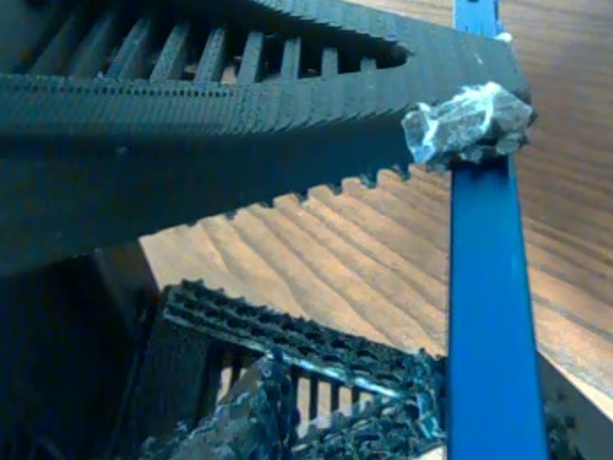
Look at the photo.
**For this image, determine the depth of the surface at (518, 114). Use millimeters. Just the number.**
61

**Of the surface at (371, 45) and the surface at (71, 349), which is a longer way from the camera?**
surface at (71, 349)

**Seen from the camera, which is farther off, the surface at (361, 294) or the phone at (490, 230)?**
surface at (361, 294)

